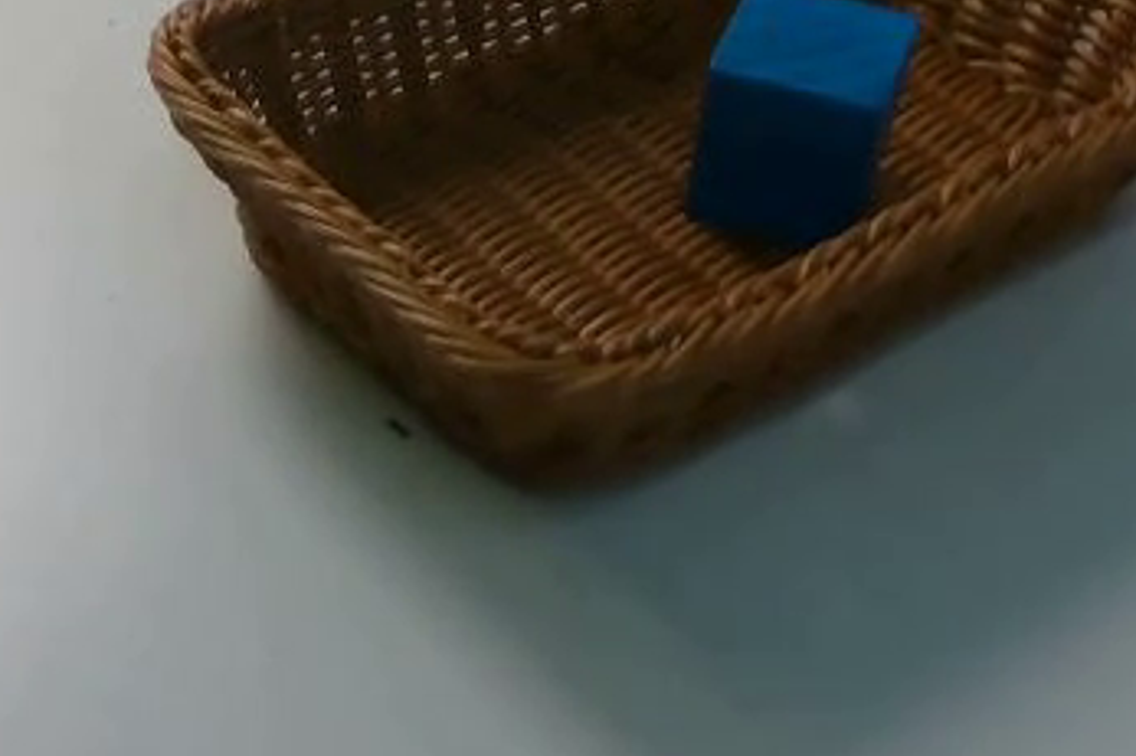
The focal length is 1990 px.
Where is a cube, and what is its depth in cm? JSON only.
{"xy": [800, 109], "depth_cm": 52.2}
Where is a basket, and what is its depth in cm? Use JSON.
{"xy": [355, 224], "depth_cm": 48.1}
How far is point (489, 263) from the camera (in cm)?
55.4
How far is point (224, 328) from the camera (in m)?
0.553
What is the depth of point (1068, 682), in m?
0.478
